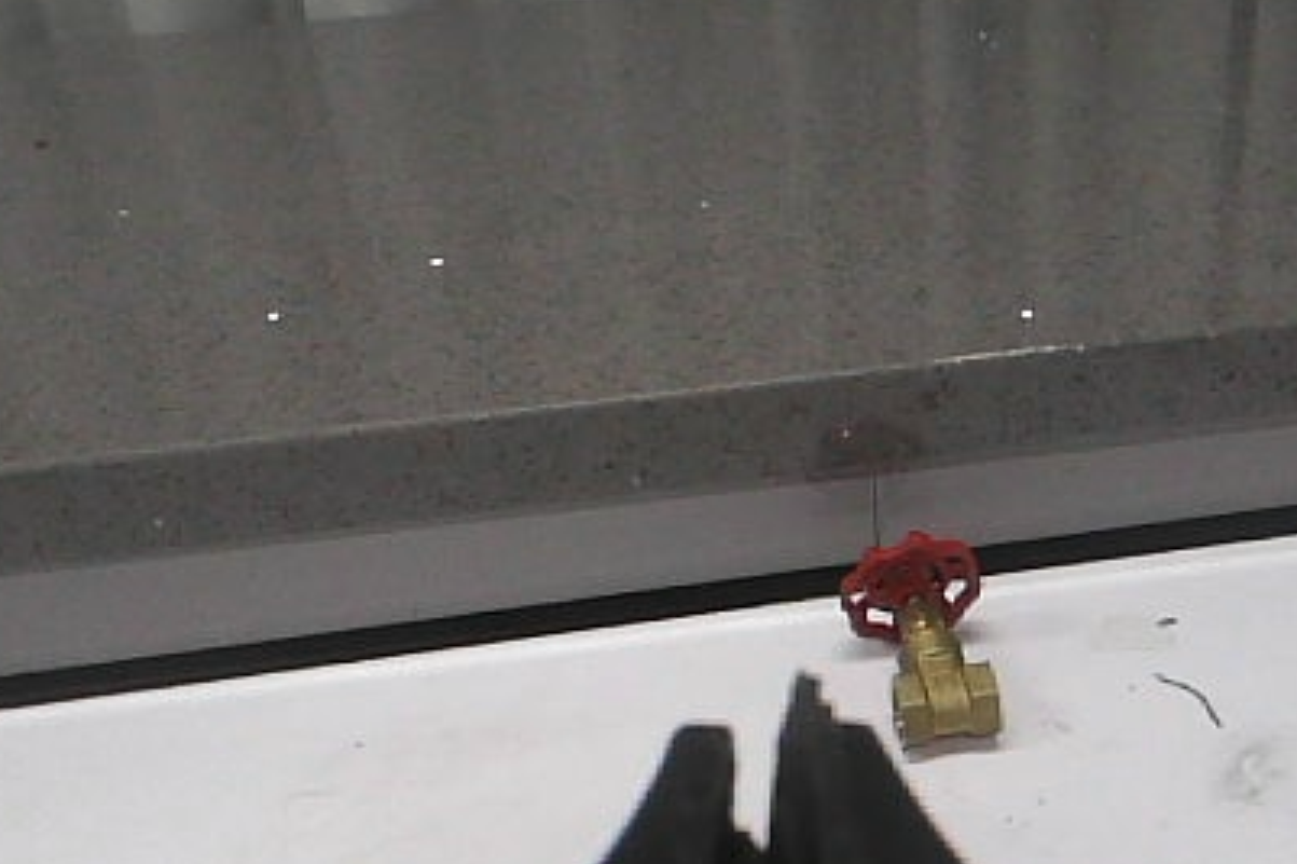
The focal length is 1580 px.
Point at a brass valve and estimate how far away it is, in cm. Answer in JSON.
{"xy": [913, 587], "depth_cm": 56.4}
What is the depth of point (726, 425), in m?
0.575
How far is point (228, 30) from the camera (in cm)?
110.7
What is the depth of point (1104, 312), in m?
0.601
